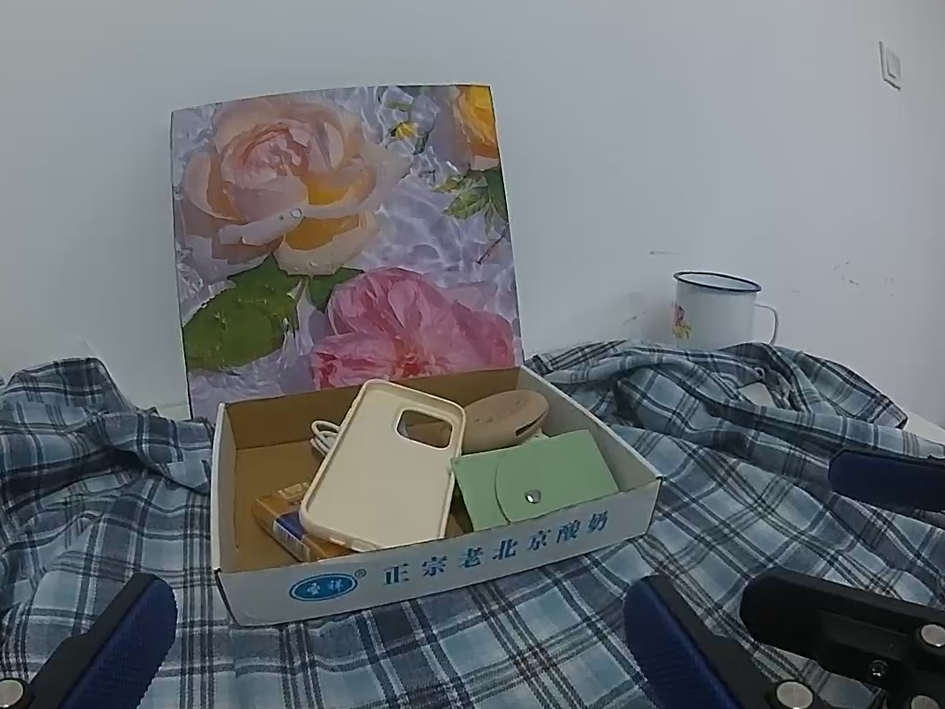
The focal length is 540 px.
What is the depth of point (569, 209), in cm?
55.6
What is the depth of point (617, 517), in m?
0.276
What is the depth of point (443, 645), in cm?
23.4
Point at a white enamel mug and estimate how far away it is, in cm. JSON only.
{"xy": [714, 307], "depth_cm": 49.5}
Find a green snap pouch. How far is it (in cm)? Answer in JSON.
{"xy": [533, 479], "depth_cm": 30.4}
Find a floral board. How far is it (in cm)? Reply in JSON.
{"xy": [344, 250], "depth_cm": 44.2}
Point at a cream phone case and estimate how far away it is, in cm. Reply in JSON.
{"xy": [383, 470], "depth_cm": 30.4}
